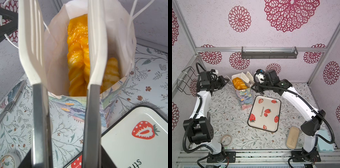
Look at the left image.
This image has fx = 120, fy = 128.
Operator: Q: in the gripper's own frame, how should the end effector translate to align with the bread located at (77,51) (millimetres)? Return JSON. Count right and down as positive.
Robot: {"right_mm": 24, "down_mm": -21}
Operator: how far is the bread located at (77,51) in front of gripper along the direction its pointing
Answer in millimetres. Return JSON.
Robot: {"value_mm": 223}
